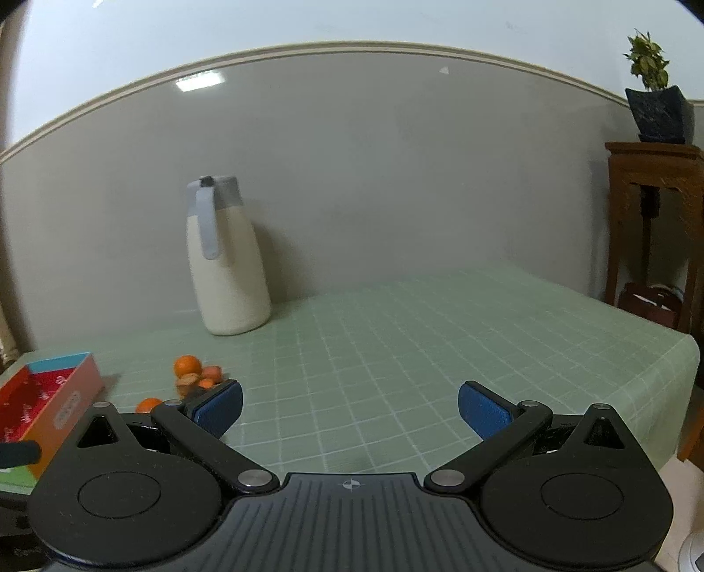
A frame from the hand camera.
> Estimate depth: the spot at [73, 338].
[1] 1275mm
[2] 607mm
2
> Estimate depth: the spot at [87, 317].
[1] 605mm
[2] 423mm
1
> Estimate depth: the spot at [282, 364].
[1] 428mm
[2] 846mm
1
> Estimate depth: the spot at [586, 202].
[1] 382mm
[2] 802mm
2
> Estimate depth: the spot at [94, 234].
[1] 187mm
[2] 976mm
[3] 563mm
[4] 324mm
3
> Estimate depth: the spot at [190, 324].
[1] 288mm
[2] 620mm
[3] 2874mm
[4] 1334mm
2
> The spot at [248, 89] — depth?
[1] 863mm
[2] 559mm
2
